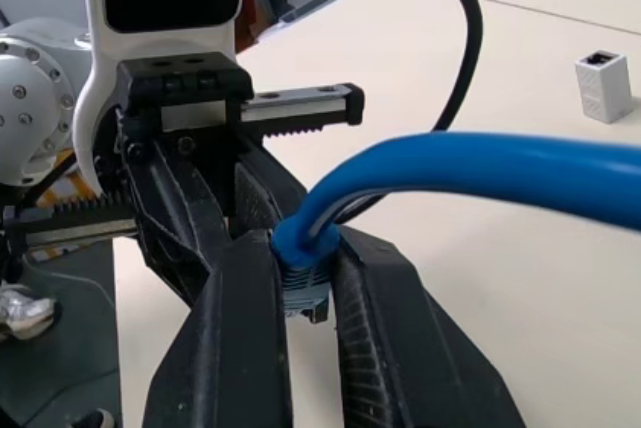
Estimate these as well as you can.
the tiny white plastic coupler long side (meters): 0.040
